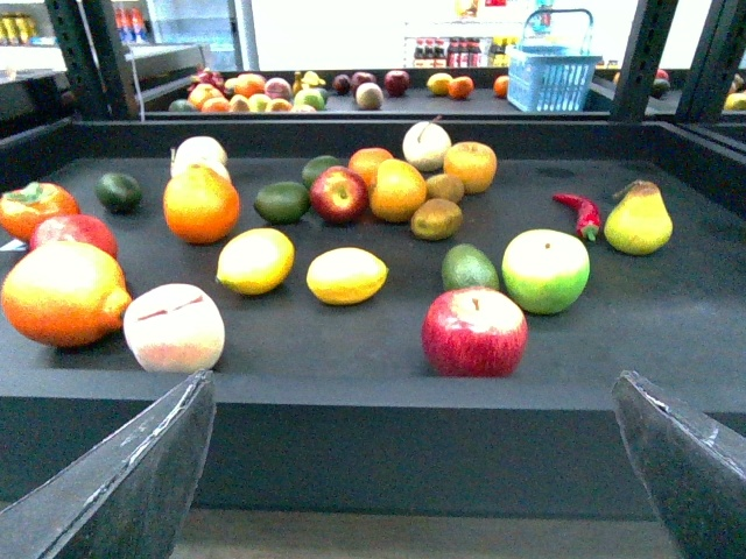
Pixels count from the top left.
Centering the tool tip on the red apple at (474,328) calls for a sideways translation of 68 mm to the right.
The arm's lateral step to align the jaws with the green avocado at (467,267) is 88 mm to the right.
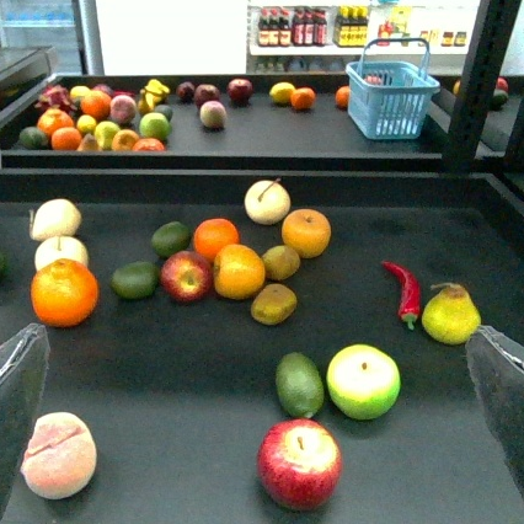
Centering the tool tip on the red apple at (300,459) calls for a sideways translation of 74 mm to the right.
